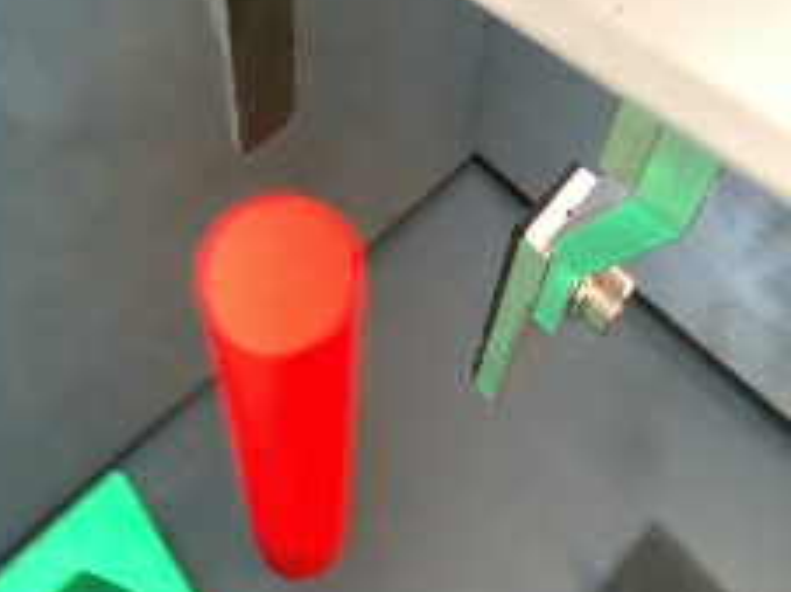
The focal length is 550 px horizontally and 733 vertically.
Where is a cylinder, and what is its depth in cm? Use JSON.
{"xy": [278, 278], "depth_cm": 17.1}
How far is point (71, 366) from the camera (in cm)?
28.6
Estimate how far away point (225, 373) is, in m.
0.177
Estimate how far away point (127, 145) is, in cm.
29.4
